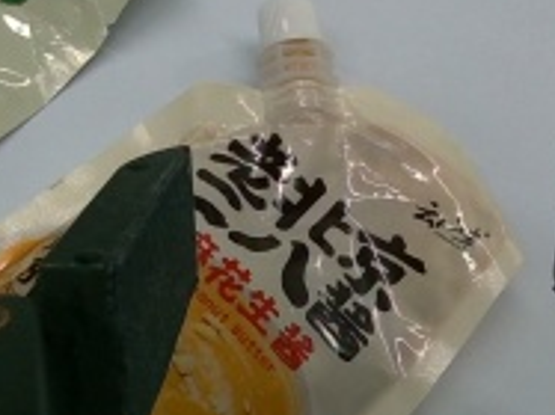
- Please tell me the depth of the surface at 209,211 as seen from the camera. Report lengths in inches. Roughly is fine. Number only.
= 6
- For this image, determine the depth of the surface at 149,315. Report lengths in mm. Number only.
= 81
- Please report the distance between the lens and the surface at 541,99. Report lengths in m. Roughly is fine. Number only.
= 0.20
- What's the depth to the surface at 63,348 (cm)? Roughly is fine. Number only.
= 7
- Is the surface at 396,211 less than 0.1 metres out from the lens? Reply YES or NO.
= NO
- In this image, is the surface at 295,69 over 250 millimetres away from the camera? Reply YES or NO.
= NO
